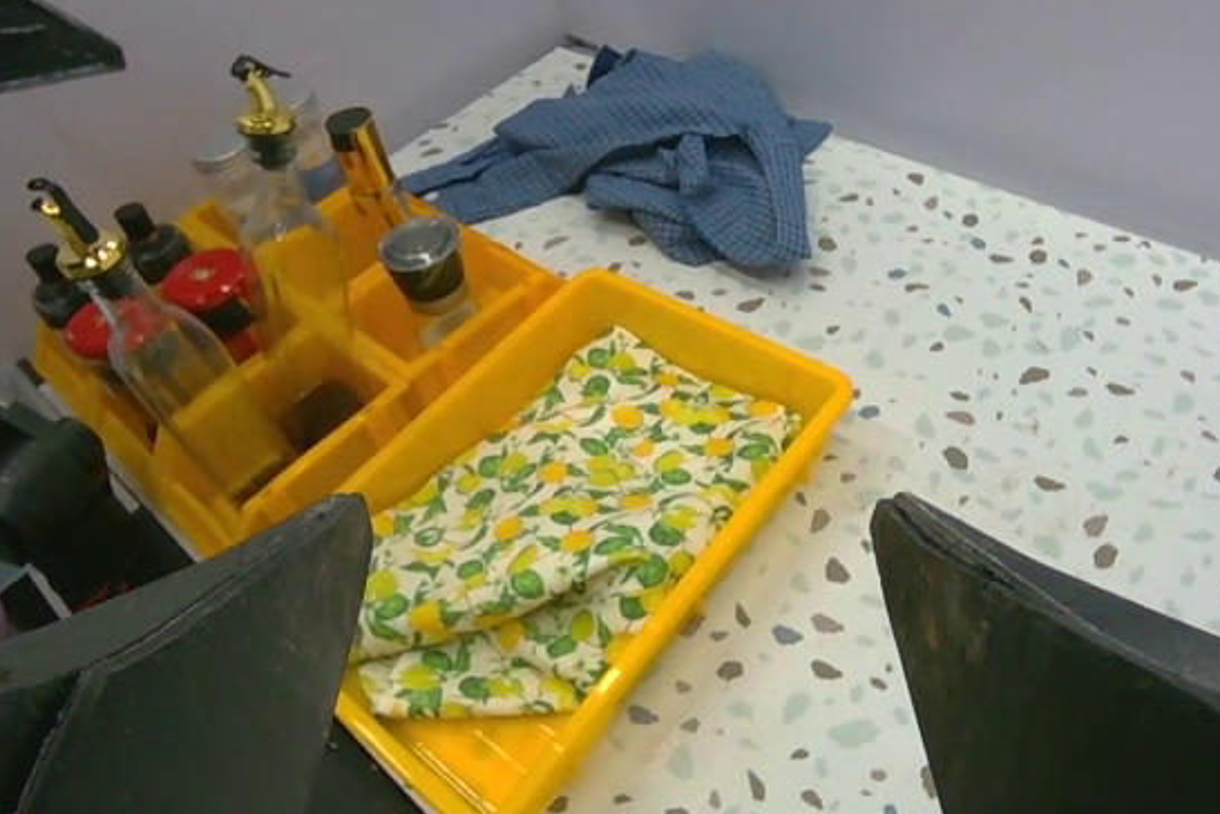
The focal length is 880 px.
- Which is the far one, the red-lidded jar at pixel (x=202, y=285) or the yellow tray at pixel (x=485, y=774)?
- The red-lidded jar is the more distant one.
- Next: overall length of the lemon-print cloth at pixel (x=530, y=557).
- It's 32.5 cm long.
